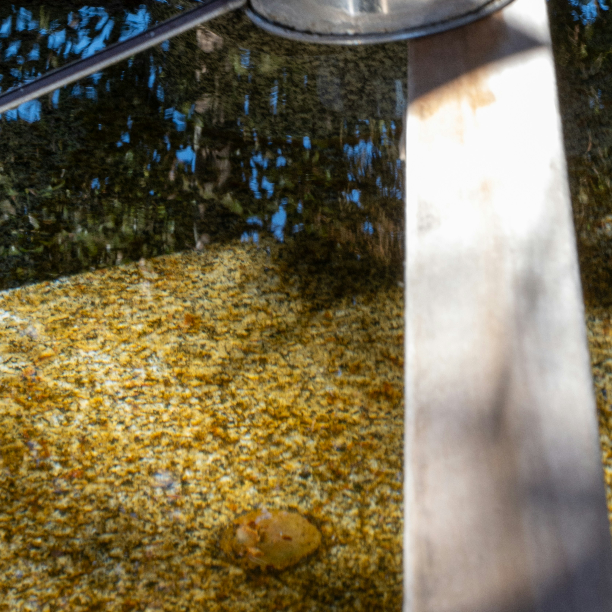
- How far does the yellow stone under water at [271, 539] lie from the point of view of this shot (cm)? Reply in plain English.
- The yellow stone under water at [271, 539] appears at a camera distance of 47.0 centimeters.
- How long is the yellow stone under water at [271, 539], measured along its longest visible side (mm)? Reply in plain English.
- Tip to tip, the yellow stone under water at [271, 539] measures about 37 millimeters.
